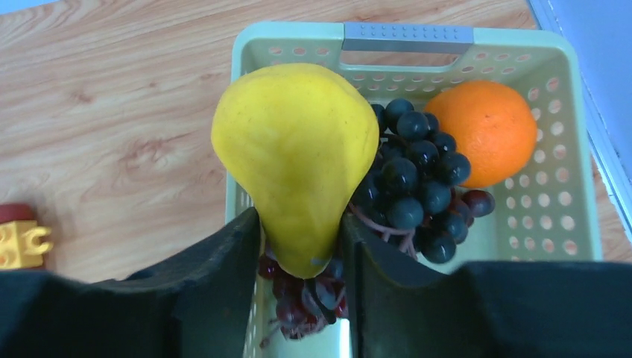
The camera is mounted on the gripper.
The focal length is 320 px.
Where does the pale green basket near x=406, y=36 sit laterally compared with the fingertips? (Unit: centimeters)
right 6.1

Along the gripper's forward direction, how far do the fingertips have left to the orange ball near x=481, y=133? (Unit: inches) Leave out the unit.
2.5

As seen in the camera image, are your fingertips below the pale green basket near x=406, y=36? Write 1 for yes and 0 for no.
1

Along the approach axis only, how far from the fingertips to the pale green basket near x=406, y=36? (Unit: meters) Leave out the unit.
0.103

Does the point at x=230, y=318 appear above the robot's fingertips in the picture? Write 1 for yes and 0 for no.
0

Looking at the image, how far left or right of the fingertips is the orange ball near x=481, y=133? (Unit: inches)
right 4.3

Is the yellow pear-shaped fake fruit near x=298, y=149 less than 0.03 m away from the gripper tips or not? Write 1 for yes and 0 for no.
0

